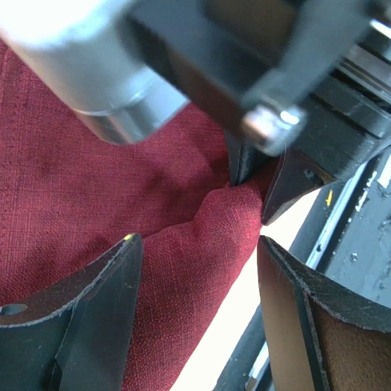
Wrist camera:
gripper advance to level with the napkin at [60, 180] = 2.6 centimeters.
lateral gap to the napkin at [60, 180] = 6.3 centimeters left.
